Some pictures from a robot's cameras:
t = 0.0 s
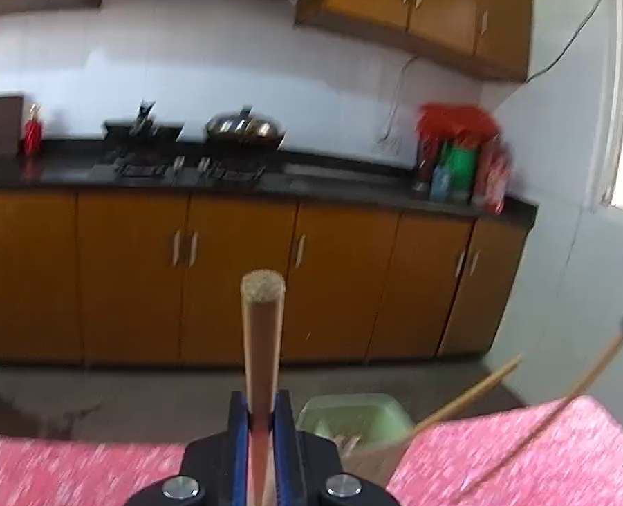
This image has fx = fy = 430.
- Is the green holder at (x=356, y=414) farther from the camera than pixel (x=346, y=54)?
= no
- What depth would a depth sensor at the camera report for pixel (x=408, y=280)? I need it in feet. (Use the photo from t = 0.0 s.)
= 5.8
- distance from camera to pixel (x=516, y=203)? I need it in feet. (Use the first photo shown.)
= 6.4
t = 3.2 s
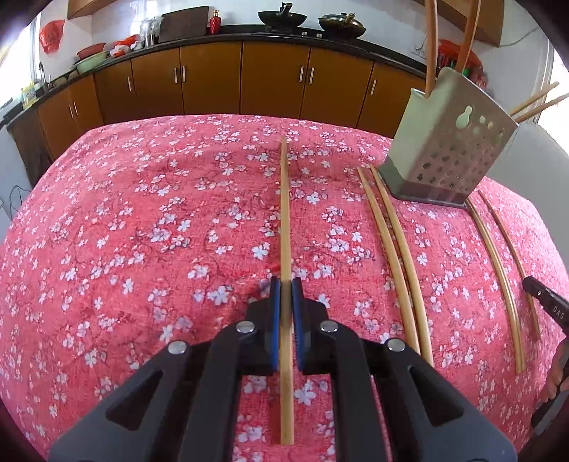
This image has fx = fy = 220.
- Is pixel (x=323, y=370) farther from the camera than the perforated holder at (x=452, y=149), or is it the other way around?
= perforated holder at (x=452, y=149)
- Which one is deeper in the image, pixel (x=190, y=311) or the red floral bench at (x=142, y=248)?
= red floral bench at (x=142, y=248)
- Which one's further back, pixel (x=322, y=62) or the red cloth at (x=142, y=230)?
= pixel (x=322, y=62)
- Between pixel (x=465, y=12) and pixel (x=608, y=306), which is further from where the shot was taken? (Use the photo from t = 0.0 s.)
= pixel (x=465, y=12)
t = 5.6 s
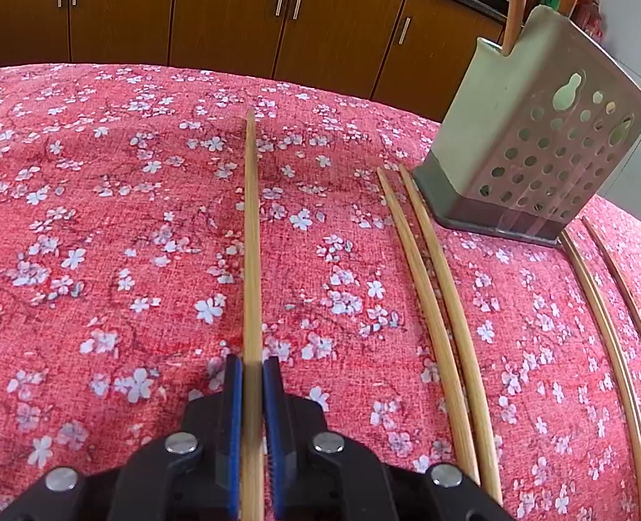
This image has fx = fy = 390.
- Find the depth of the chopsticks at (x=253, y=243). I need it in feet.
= 0.5
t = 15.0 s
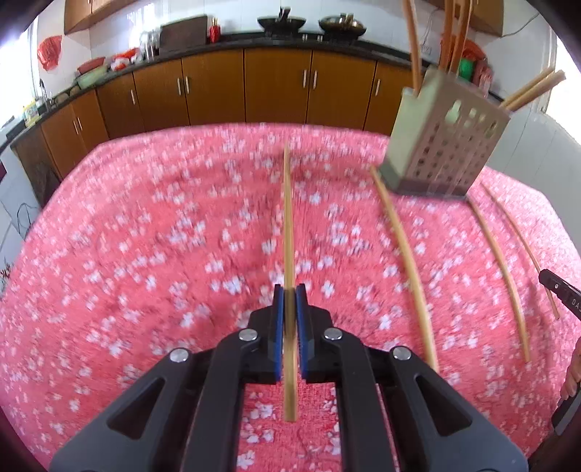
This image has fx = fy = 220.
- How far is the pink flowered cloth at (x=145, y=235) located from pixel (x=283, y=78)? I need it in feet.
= 4.2
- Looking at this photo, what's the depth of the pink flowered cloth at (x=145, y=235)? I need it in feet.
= 0.5
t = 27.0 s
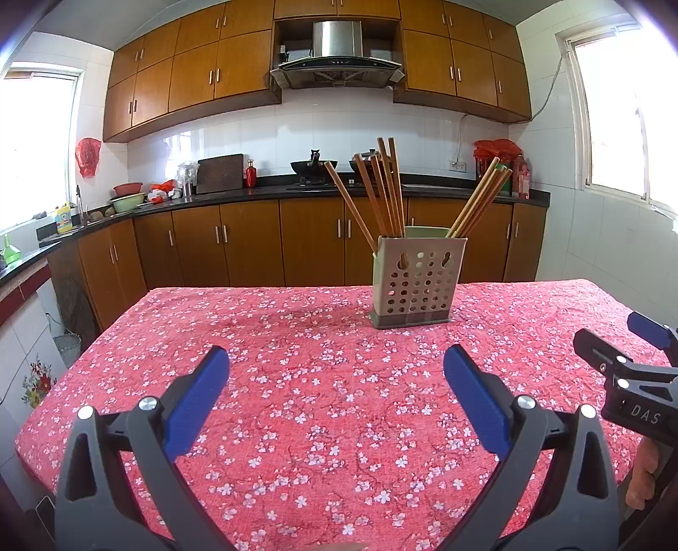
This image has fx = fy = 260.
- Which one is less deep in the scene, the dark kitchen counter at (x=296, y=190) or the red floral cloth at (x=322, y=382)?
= red floral cloth
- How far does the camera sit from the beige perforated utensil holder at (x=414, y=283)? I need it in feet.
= 1.2
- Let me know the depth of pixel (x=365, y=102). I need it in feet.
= 5.7
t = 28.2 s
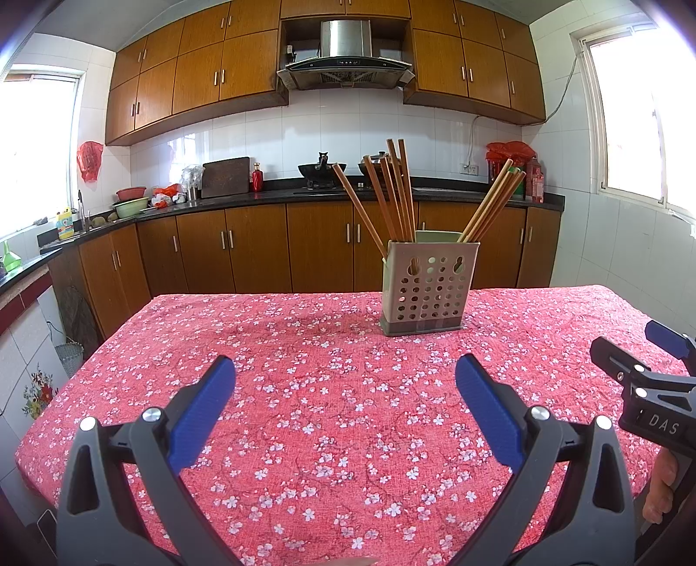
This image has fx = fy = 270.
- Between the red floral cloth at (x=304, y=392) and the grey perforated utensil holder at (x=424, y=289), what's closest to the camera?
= red floral cloth
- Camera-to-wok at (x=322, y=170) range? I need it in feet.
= 5.0
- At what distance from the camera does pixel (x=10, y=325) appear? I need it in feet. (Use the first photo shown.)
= 4.2
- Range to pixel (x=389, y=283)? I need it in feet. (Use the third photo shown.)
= 0.6
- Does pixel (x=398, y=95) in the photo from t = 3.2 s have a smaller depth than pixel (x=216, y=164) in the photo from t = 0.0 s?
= yes
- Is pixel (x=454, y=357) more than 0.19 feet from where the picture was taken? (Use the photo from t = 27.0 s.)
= yes
